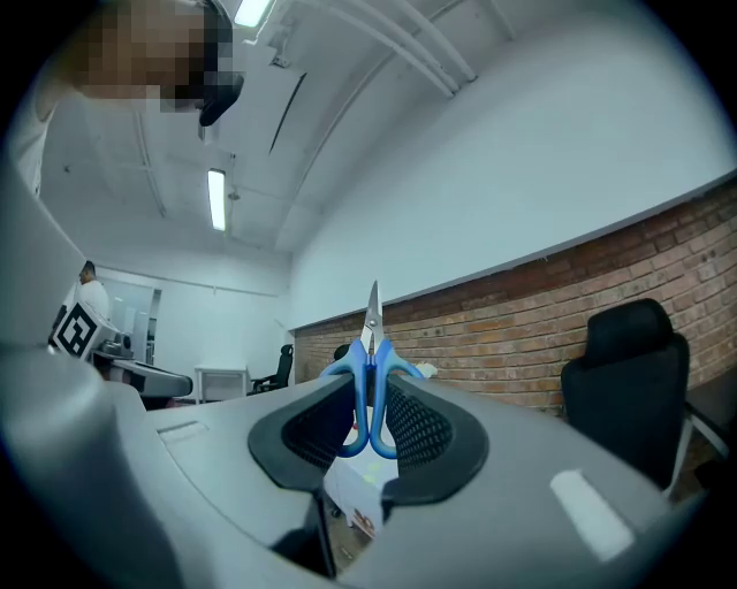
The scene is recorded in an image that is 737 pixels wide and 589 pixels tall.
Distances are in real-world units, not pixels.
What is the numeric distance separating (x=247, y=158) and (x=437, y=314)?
2.598 m

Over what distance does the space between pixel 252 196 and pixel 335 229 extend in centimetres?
153.0

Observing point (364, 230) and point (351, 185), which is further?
point (351, 185)

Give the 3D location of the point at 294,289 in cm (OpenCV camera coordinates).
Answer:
(-144.1, -3.3, 319.1)

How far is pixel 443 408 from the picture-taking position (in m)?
0.063

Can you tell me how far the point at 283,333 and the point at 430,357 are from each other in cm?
317.2

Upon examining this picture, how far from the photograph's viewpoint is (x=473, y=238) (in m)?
0.699

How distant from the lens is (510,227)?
569 millimetres

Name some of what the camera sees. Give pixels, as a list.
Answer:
- scissors [371, 371]

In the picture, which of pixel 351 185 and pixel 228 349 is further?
pixel 228 349

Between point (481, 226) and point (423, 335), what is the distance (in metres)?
0.676

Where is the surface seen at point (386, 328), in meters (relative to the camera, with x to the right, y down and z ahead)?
(0.129, 0.280, 1.271)

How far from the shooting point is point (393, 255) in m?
1.118

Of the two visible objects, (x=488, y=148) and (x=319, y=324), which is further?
(x=319, y=324)

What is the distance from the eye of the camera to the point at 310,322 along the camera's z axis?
2.191 meters

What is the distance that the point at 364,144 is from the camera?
1.535 meters

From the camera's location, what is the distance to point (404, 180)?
112.0 centimetres

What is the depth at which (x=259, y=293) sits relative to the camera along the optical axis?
3.183 meters
